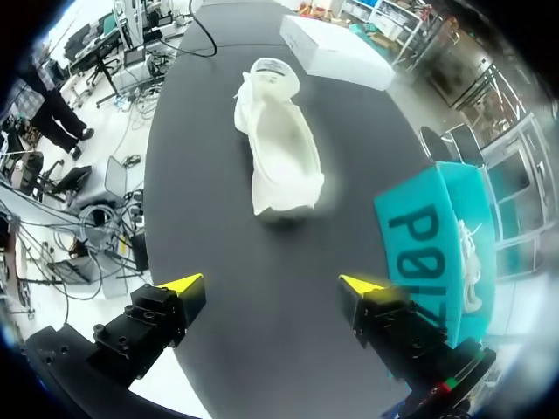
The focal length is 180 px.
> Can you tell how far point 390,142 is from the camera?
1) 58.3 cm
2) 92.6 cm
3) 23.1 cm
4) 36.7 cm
4)
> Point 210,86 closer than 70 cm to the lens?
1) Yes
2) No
1)
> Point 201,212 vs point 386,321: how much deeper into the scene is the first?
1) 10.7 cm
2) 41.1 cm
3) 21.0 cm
3)
